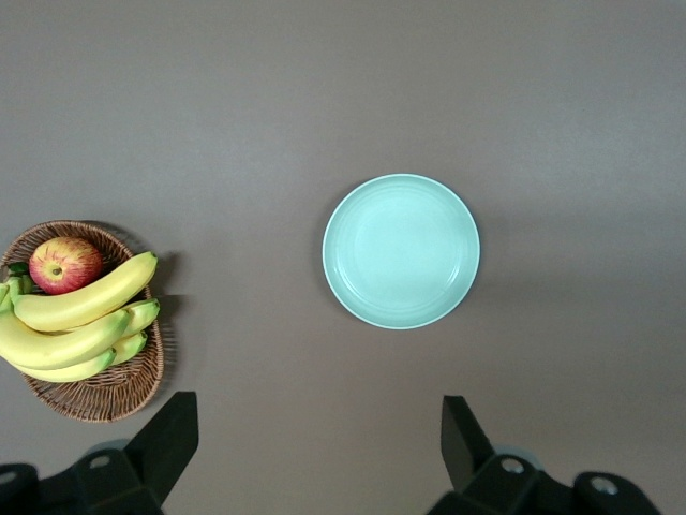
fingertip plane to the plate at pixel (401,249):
388 millimetres
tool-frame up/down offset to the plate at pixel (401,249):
up 45 millimetres
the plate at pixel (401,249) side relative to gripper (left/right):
right
